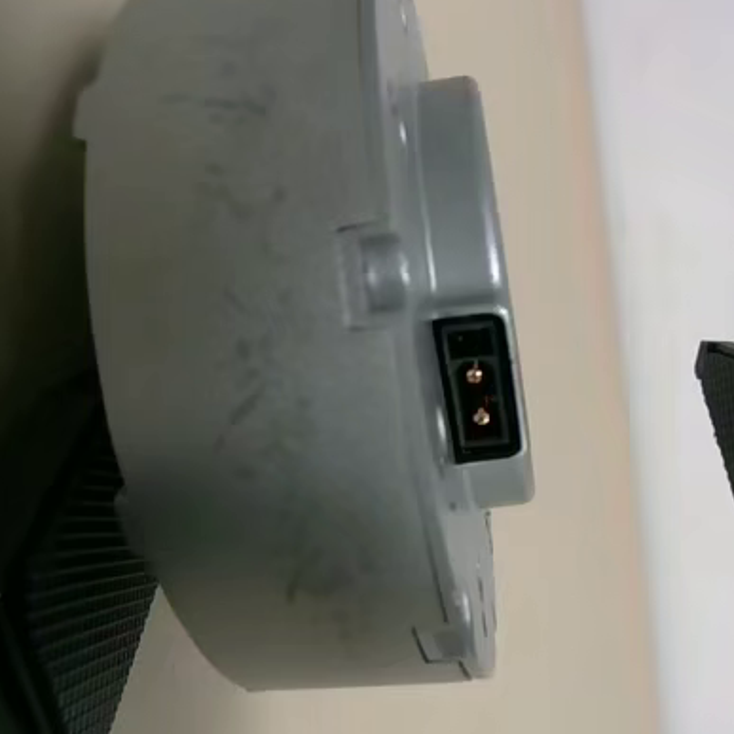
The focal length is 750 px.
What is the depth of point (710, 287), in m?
0.54
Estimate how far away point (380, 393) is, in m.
0.07
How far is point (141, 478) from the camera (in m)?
0.07
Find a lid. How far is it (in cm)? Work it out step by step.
Position in the image: (293, 325)
Opposite edges: (98, 350), (509, 291)
Size in pixels = sqrt((509 - 98)^2 + (350 - 291)^2) = 415 px
Real size: about 3.8 cm
Depth = focal length * real size / size in pixels = 750 * 3.8 / 415 = 6.9 cm
